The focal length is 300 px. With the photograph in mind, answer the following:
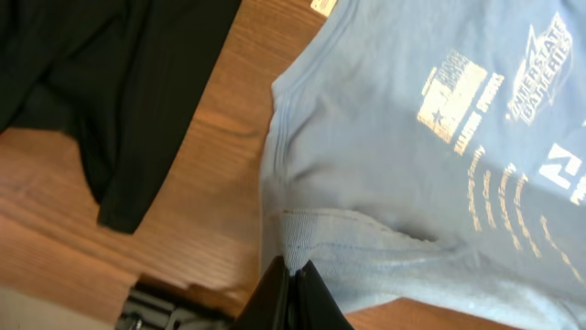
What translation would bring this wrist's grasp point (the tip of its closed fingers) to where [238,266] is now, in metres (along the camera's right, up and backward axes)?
(-0.062, -0.080, -0.241)

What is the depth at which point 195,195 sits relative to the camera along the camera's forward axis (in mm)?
330

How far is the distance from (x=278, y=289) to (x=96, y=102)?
322 mm

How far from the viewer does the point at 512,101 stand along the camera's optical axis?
0.337 meters

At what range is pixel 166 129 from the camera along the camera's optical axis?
317 mm

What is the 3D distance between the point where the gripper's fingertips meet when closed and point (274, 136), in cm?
24.3

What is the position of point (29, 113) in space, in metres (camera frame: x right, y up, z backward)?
(-0.274, 0.055, -0.304)

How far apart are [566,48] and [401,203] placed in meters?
0.259

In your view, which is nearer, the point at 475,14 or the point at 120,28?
the point at 120,28

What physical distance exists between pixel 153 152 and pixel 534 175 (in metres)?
0.432

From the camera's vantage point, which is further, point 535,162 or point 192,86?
point 535,162

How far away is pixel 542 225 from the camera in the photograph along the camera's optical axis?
34.5cm

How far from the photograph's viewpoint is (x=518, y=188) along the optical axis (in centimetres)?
34.3

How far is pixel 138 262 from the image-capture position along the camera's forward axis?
13.07 inches

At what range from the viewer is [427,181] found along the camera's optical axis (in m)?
0.337

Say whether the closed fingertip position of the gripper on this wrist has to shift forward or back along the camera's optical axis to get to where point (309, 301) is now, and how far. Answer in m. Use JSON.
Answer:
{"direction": "back", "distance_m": 0.030}

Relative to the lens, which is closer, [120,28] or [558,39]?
[120,28]

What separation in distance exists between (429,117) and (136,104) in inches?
12.55

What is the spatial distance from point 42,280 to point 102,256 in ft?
0.233

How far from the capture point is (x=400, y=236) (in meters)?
0.339

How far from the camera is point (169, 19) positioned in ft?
1.010

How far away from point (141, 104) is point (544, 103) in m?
0.449

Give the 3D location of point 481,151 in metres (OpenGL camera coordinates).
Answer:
(0.215, 0.016, -0.339)

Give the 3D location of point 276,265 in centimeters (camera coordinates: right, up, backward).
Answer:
(-0.5, -2.8, -8.5)

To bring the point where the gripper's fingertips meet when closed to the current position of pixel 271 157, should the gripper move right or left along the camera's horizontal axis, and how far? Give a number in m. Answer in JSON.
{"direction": "left", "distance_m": 0.024}
